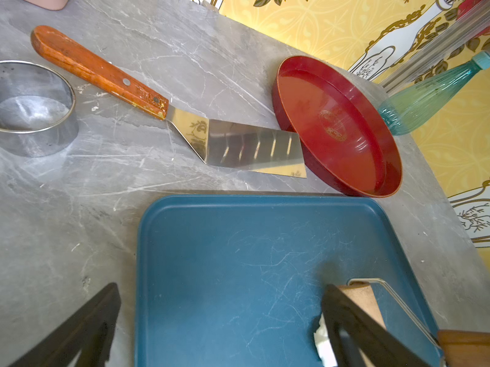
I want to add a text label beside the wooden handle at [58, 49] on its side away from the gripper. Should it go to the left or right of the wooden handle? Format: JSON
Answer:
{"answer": "left"}
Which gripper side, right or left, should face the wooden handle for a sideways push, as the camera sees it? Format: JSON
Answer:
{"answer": "left"}
